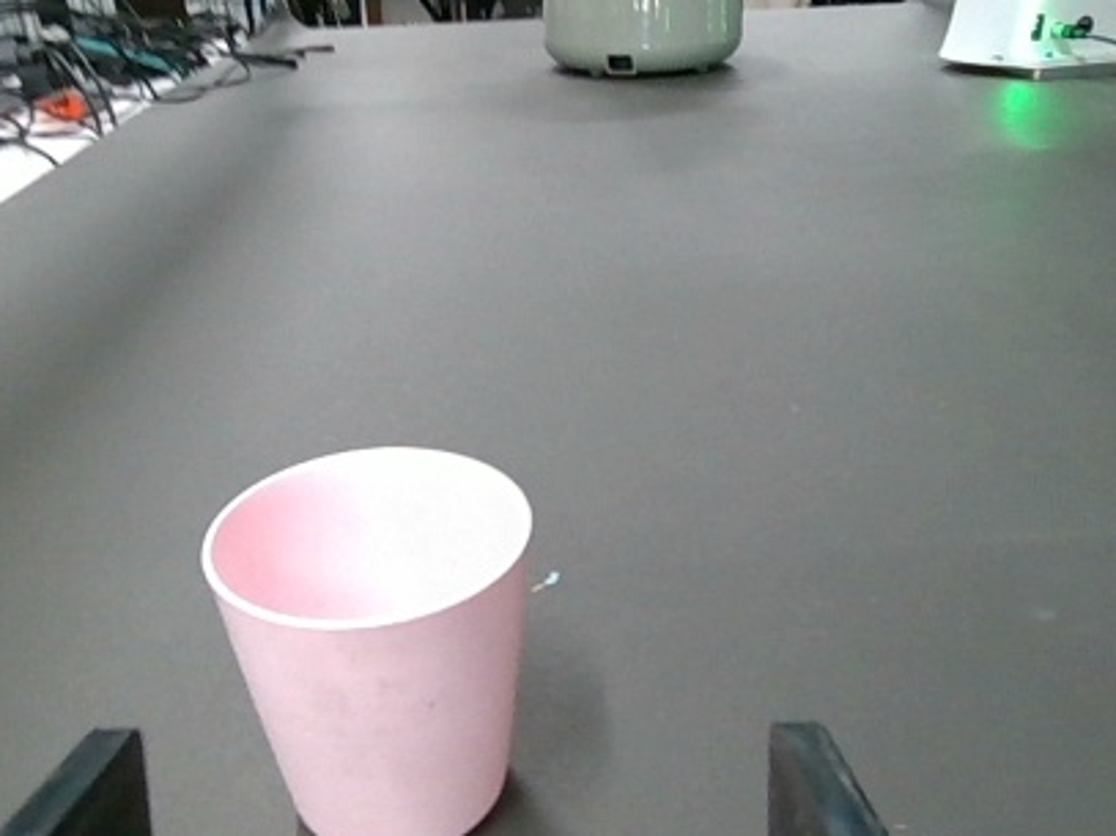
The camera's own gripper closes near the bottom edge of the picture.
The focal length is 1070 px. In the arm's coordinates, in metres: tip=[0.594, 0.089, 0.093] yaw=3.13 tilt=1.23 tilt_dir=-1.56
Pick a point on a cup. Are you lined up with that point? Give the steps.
Cup: pixel (363, 571)
Going straight down, the gripper lands: below the picture
Offset right in the picture ≈ -0.037 m
Offset up in the picture ≈ 0.118 m
Picture right, in the arm's axes = (cos(yaw), sin(yaw)) = (cos(3.13), sin(3.13)) = (-1.000, 0.012)
Picture up, in the arm's axes = (-sin(yaw), cos(yaw)) = (-0.012, -1.000)
Move = offset right × picture right + offset up × picture up = -0.037 × (-1.000, 0.012) + 0.118 × (-0.012, -1.000) = (0.036, -0.118) m
Goal = tip + move = (0.594, 0.089) + (0.036, -0.118) = (0.630, -0.029) m
Length of the move = √(0.036² + (-0.118)²) = 0.123 m
Lined up (within 0.02 m)? 0.123 ≥ 0.02, so no
